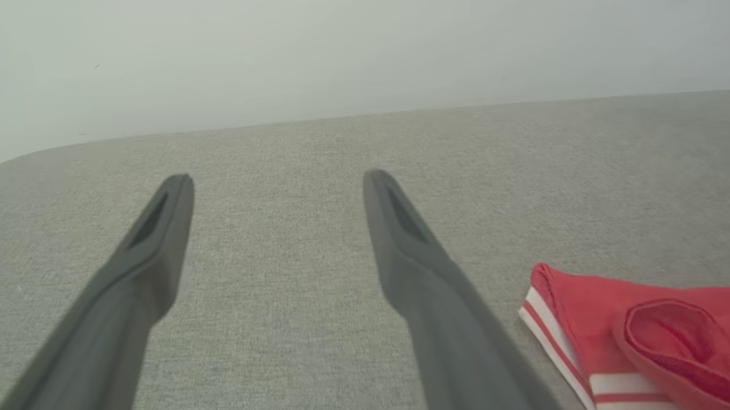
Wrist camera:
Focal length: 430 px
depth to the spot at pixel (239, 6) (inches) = 22.2
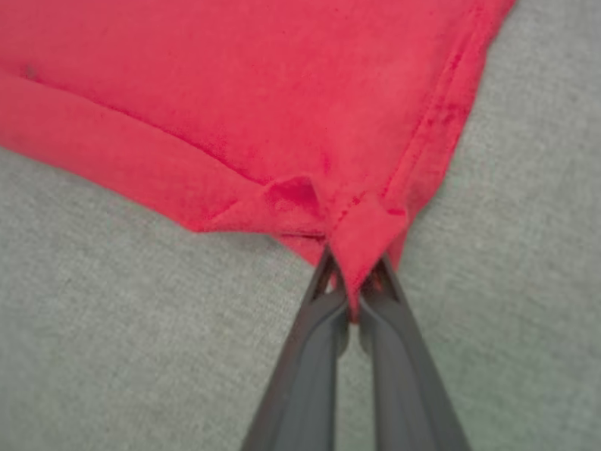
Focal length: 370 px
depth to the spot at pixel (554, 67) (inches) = 5.6
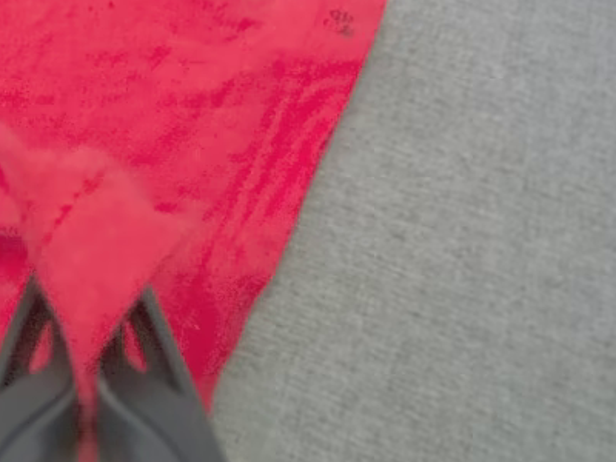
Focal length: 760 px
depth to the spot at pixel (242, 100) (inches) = 8.8
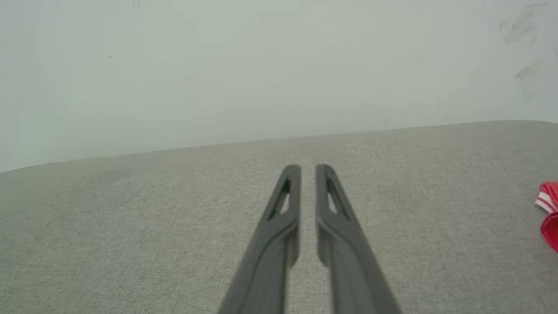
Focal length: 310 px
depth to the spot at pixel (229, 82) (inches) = 26.7
